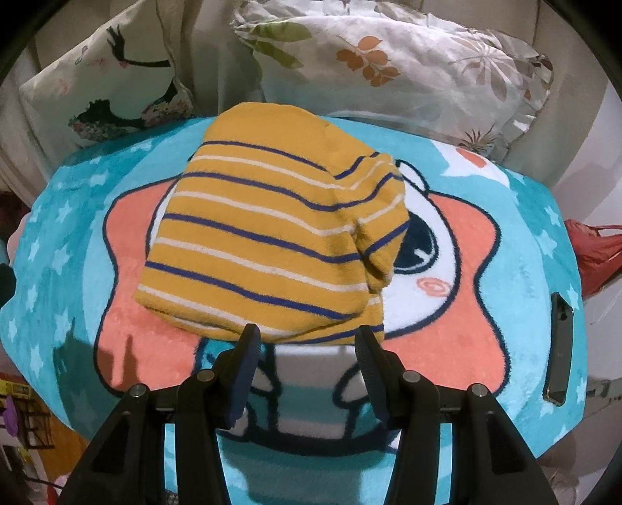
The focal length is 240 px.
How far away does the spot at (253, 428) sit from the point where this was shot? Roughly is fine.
0.16 metres, roughly.
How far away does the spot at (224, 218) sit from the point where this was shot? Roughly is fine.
0.17 metres, roughly.
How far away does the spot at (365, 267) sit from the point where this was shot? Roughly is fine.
0.17 metres, roughly.
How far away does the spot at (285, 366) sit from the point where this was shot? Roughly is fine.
0.18 metres, roughly.
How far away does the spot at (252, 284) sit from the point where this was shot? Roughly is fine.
0.17 metres, roughly.
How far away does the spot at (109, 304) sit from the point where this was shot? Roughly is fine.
0.19 metres, roughly.
